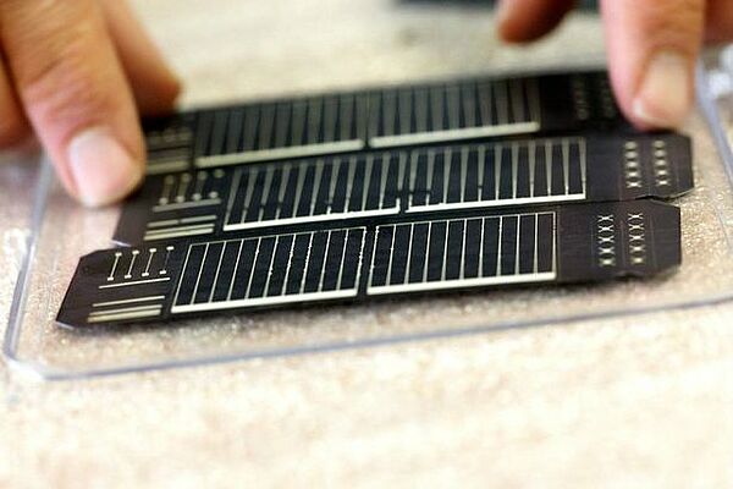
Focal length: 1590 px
Question: I'd like the distance from the camera to the flexible solar cell located at x=375, y=259.
Answer: 30 cm

Question: How long is the flexible solar cell located at x=375, y=259 in actual size?
Answer: 12 cm

